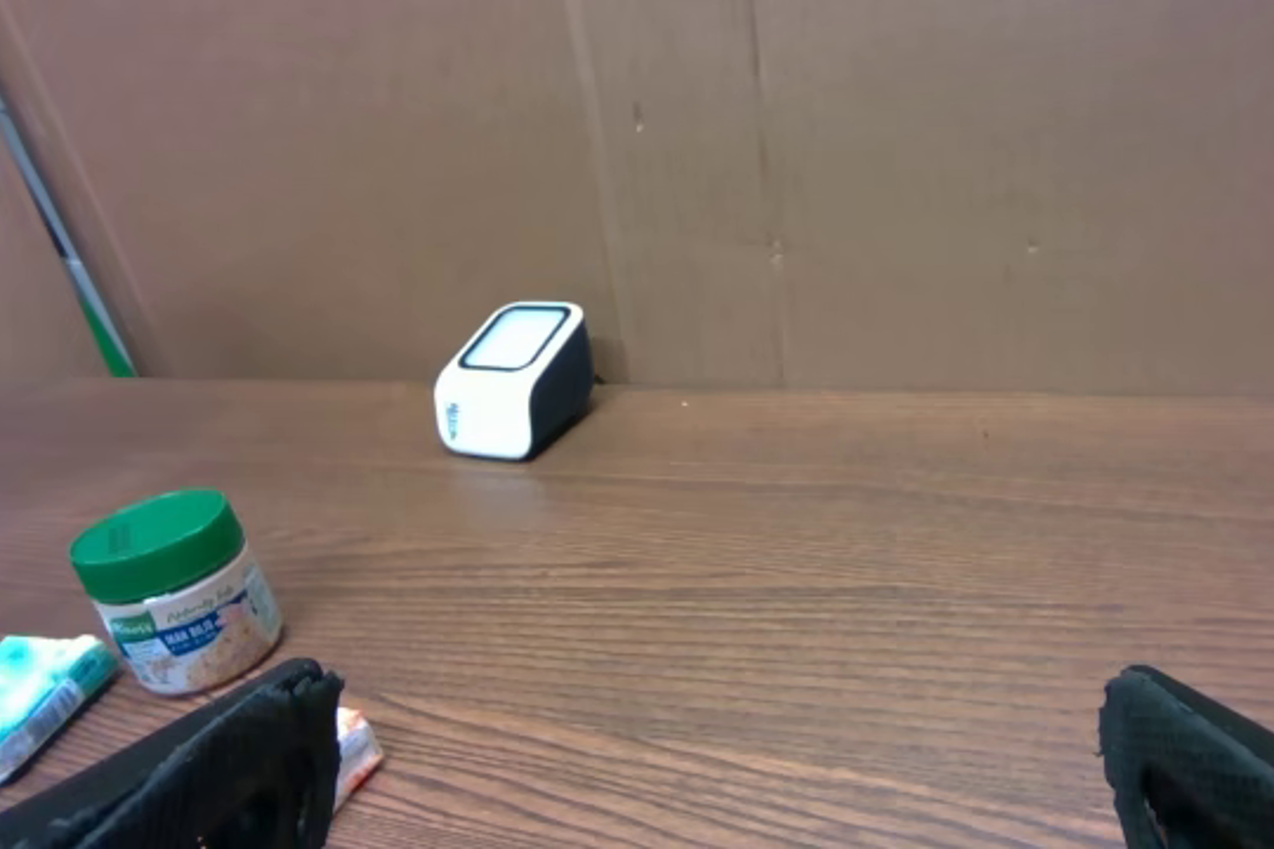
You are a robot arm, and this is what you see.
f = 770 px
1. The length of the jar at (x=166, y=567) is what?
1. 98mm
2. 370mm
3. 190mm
1. 98mm
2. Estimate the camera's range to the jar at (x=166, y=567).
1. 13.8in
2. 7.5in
1. 13.8in
